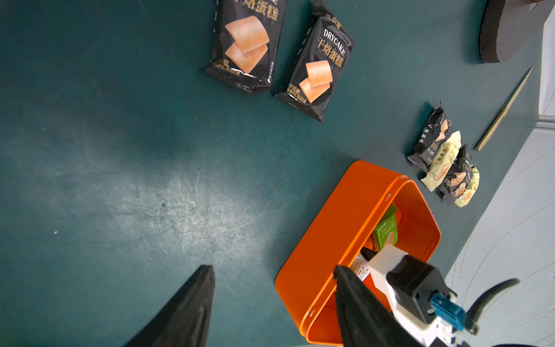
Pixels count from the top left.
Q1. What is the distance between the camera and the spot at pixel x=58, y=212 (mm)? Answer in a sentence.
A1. The spot at pixel x=58, y=212 appears at a camera distance of 115 mm.

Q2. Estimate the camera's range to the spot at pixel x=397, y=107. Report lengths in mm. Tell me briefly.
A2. The spot at pixel x=397, y=107 sits 236 mm from the camera.

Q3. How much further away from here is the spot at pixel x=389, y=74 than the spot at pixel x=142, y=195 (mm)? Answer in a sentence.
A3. How much farther the spot at pixel x=389, y=74 is than the spot at pixel x=142, y=195 from the camera: 80 mm.

